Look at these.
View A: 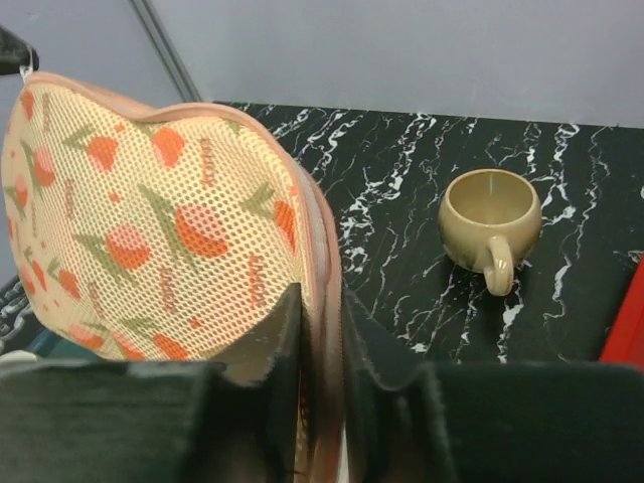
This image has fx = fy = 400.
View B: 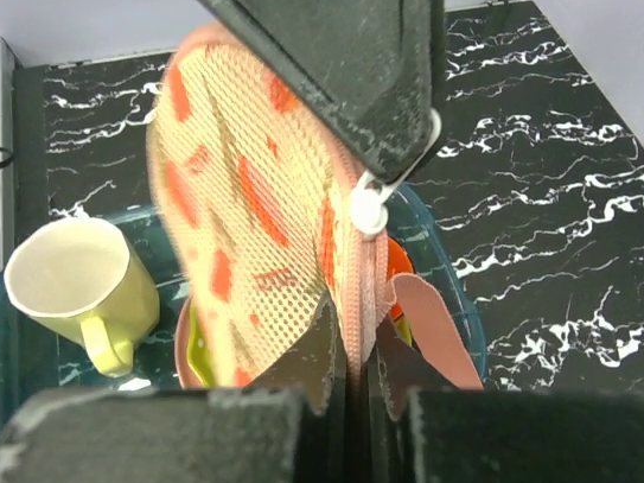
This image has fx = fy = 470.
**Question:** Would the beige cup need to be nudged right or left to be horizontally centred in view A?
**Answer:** left

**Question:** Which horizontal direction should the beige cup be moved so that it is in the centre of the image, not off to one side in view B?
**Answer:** right

